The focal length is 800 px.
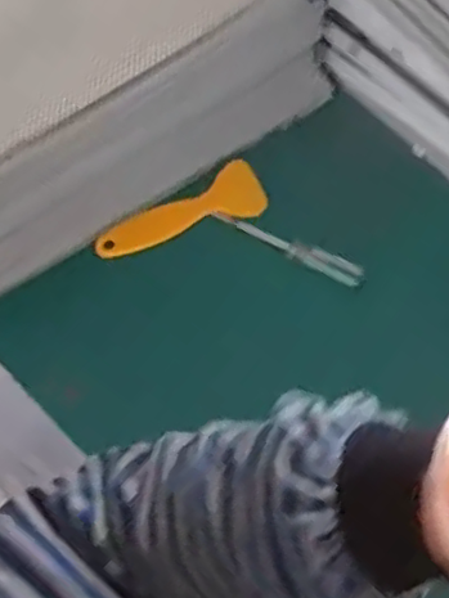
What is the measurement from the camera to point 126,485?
1.042 ft

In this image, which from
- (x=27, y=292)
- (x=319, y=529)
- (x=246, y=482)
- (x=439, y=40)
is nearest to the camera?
(x=319, y=529)

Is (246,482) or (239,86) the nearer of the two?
(246,482)

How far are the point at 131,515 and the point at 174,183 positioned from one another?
362 mm

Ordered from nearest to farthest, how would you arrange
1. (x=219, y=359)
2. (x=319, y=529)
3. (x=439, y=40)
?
(x=319, y=529)
(x=439, y=40)
(x=219, y=359)

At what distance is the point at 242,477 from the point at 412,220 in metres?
0.422

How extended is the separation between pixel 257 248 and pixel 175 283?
7.1cm

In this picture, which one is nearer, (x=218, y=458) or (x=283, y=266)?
(x=218, y=458)

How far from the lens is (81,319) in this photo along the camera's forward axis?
23.53 inches

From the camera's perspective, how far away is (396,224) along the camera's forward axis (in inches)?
26.32

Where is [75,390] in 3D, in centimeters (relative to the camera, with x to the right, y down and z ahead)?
(-10.9, 6.7, 61.0)

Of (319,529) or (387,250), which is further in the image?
(387,250)

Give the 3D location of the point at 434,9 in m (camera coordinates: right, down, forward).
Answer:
(0.143, -0.197, 0.520)

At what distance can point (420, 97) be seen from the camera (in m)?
0.581

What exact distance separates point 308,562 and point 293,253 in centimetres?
33.5

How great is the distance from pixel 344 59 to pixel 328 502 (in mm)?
442

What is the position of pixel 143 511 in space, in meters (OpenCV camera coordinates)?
(-0.029, 0.079, 0.307)

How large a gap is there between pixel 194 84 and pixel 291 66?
89 mm

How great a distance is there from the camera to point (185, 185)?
634 mm

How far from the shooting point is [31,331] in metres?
0.589

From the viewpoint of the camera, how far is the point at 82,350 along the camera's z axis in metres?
0.602

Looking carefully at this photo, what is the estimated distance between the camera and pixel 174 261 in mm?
607

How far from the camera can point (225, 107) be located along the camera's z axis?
60.7cm
